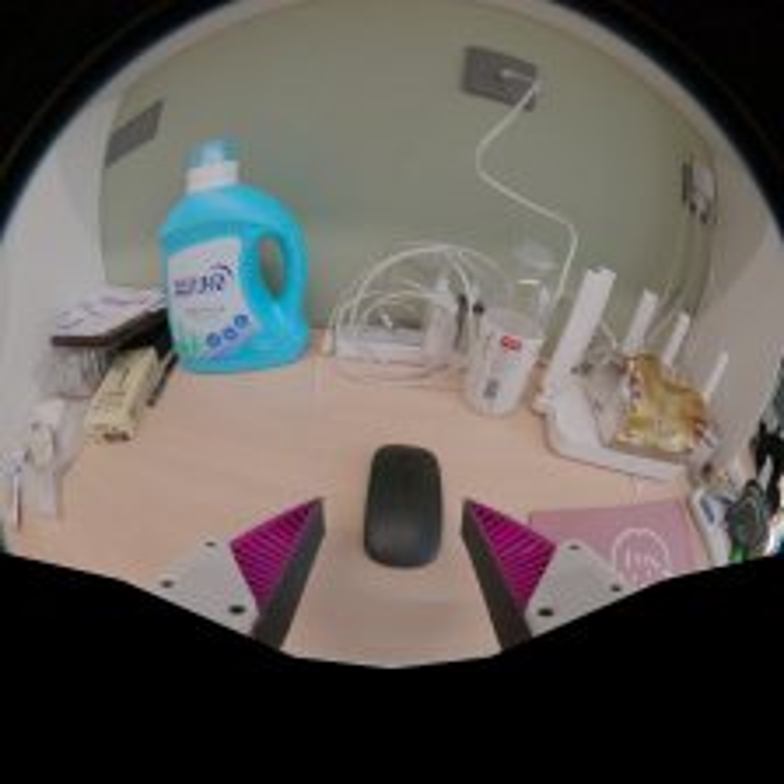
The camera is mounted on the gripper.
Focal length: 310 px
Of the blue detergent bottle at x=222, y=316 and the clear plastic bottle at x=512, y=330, the clear plastic bottle is less tall.
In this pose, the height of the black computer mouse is 3.0 cm.
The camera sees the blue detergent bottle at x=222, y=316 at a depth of 29.1 cm.
